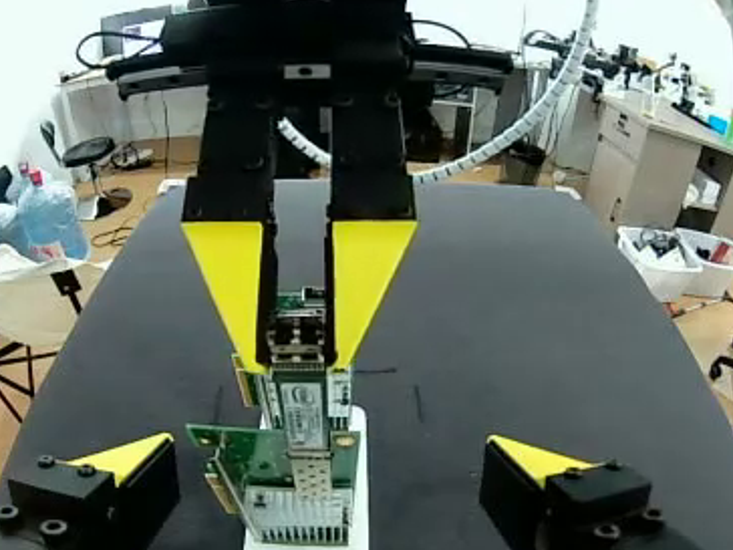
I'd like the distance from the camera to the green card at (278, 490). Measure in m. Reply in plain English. The green card at (278, 490) appears at a camera distance of 0.166m.
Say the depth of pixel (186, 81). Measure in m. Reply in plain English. Pixel (186, 81) lies at roughly 0.127m from the camera.
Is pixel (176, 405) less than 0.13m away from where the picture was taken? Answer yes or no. no
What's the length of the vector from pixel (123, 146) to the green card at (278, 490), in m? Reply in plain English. Measured in 3D, the distance from pixel (123, 146) to the green card at (278, 490) is 3.253m.
